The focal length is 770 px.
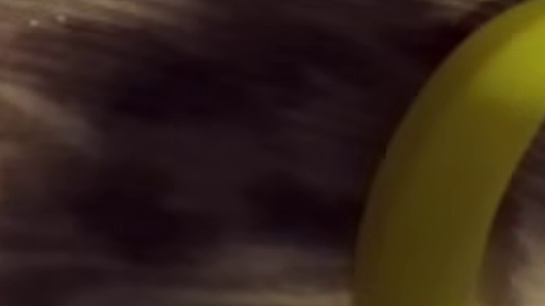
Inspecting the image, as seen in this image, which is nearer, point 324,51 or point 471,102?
point 471,102

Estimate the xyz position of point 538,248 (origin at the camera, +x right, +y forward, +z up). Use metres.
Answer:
(0.073, 0.202, -0.026)

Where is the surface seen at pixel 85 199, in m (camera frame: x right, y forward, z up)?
(-0.050, 0.200, -0.011)

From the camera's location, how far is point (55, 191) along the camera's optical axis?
19.9cm

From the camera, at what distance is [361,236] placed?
0.186m

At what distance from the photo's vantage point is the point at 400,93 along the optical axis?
19.6cm

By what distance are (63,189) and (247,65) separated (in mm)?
59

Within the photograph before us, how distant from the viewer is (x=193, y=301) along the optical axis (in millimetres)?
207

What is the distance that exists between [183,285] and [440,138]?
0.269 feet

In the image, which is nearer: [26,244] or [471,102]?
[471,102]

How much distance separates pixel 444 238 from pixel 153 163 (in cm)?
7.7

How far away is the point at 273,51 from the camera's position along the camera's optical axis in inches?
7.60

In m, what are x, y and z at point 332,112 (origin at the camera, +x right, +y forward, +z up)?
(0.015, 0.197, 0.010)

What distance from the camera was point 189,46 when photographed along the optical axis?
0.630ft

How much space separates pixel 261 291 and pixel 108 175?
5.2 centimetres

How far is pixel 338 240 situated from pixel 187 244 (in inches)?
1.61

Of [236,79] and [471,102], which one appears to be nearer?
[471,102]

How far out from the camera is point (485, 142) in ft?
0.548

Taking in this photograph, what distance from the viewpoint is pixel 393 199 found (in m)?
0.176

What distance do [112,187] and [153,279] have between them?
0.091ft

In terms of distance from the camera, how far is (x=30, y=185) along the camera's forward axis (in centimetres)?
19.8
